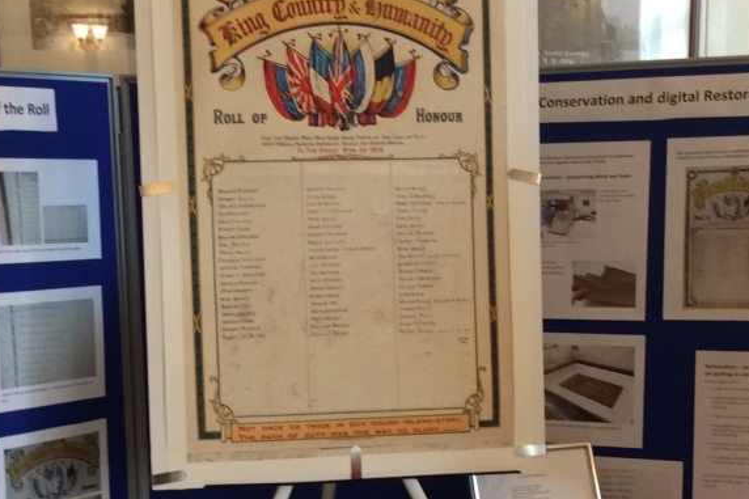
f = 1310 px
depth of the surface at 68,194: 6.6 feet
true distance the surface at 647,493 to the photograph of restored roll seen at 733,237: 1.4 feet
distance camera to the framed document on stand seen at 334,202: 6.2 feet
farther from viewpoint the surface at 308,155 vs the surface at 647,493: the surface at 647,493
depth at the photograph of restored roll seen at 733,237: 6.9 feet
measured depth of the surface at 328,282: 6.2 feet
